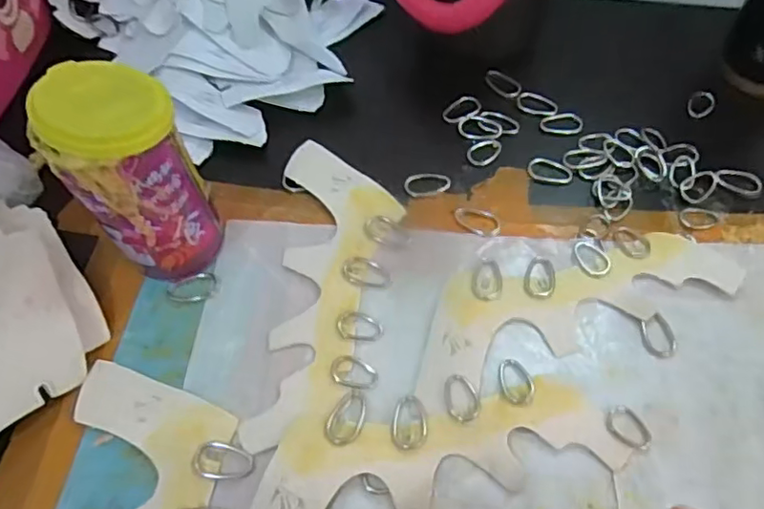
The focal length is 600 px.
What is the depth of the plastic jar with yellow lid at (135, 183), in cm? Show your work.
Endpoints: (44, 72), (220, 251)
True size ≈ 14.6 cm
Apparent size = √((220 - 44)² + (251 - 72)²) = 251 px
Distance = focal length × true size / apparent size = 600 × 14.6 / 251 = 34.9 cm
